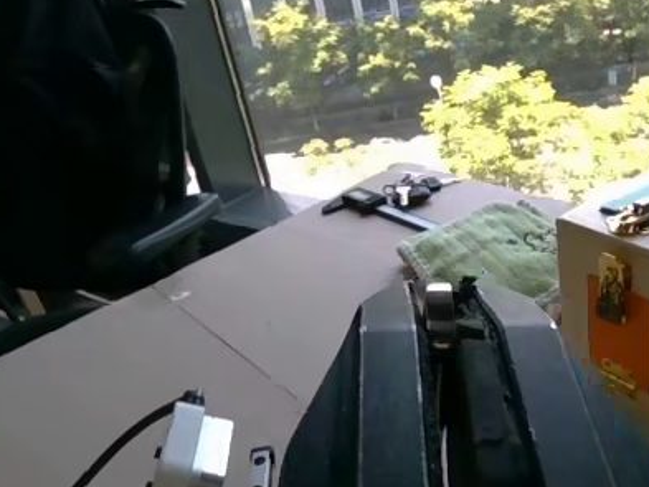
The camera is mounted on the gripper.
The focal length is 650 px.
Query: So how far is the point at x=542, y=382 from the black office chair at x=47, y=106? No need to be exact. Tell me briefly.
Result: Somewhere around 1056 mm.
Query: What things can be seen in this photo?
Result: There is a dark gripper, a table with a digital caliper, a set of keys, a green cloth and a box with a metal clasp, plus a small silvery device with a black cable, a black office chair, and a window with trees outside.
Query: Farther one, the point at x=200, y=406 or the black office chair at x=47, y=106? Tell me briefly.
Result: The black office chair at x=47, y=106 is farther.
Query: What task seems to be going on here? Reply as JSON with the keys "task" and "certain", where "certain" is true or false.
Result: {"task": "a gripper is held over a tabletop, but no particular task is clear", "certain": false}
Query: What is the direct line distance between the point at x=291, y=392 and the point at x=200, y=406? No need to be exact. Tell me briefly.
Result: Close to 219 mm.
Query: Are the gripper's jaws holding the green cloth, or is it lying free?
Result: The green cloth is lying free on the table.
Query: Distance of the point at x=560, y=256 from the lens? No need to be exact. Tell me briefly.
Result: It's 407 mm away.
